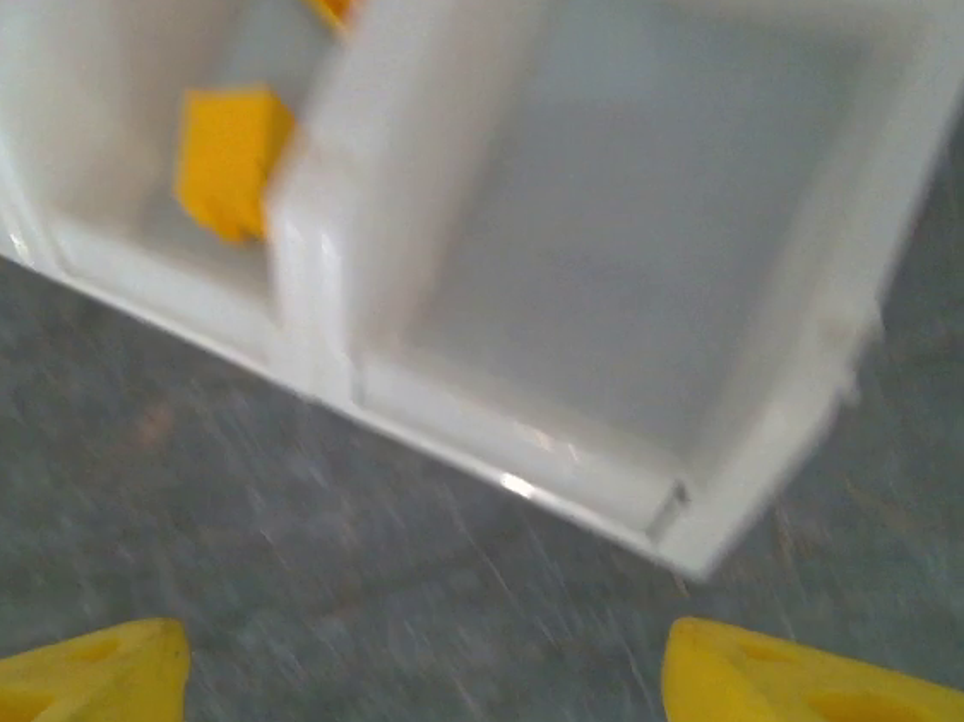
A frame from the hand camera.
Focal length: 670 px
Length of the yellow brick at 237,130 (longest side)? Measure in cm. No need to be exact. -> 5
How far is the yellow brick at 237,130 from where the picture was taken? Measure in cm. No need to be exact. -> 22
